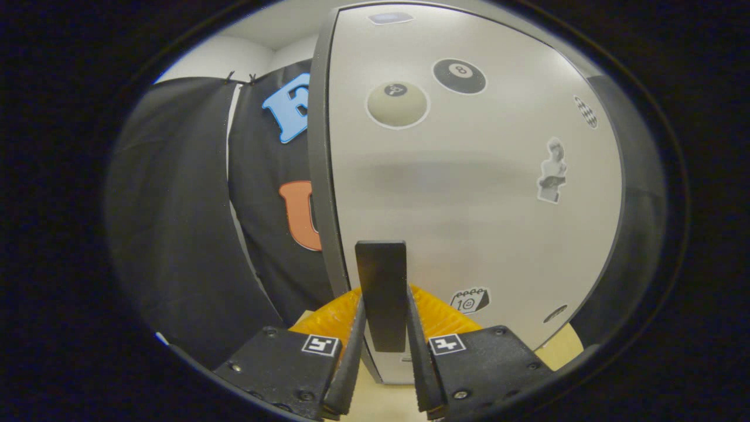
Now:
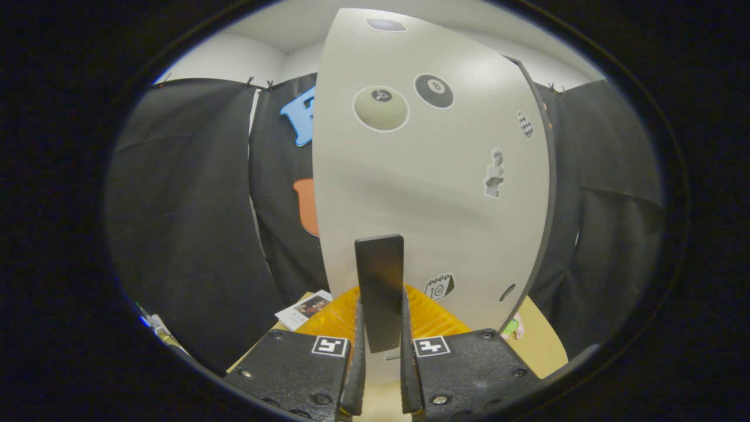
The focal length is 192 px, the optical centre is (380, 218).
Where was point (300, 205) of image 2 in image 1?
[288, 213]
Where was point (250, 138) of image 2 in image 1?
[229, 138]
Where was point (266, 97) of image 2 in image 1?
[248, 92]
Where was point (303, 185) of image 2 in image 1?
[291, 189]
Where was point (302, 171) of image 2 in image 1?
[289, 173]
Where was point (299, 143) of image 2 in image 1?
[283, 139]
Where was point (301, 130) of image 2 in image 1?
[286, 124]
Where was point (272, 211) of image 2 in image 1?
[257, 221]
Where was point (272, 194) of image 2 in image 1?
[255, 201]
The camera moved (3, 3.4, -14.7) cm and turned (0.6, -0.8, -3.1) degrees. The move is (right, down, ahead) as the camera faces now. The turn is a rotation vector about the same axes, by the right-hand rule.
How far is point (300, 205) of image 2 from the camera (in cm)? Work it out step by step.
In image 1: (288, 213)
Lens distortion: small
Corrected for the turn = (288, 213) rotated by (-0.6, 0.8, 3.1) degrees = (292, 210)
Disparity in x = 292 - 300 = -8 px, too small to triangulate
Depth ≈ 82.3 cm
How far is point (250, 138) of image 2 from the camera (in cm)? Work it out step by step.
In image 1: (229, 138)
Lens distortion: too large to triangulate
Depth ≈ 78.8 cm
